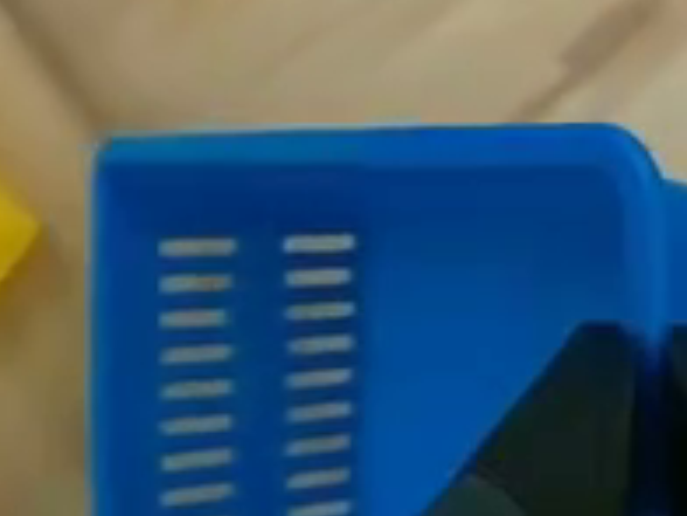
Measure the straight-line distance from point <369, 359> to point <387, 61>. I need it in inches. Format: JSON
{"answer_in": 7.6}
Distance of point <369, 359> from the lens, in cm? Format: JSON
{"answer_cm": 16.3}
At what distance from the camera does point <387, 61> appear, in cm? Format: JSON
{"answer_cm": 34.1}
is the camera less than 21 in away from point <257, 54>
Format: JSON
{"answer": true}
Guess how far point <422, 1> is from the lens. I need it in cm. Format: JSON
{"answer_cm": 33.9}
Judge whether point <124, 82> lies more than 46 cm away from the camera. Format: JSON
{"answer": false}
